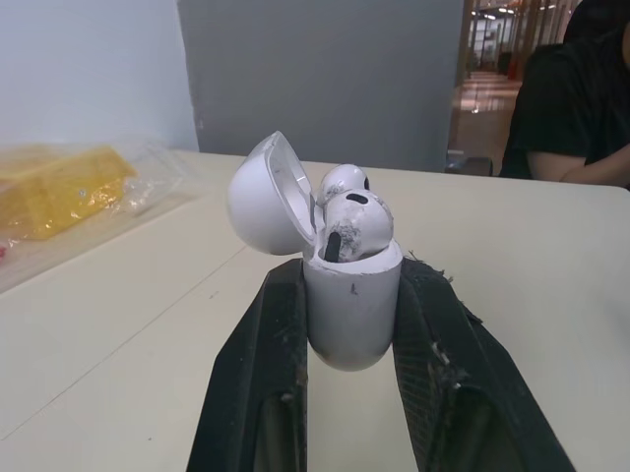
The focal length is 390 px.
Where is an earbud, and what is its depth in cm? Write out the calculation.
Pixel: (359, 220)
Edges: (325, 225), (393, 225)
Span in the image = 393 - 325 = 68 px
Actual span: about 1.4 cm
Distance = focal length * actual span / span in the image = 390 * 1.4 / 68 = 8.0 cm
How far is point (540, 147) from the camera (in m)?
0.856
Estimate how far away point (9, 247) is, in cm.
38.9
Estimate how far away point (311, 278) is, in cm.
7.6
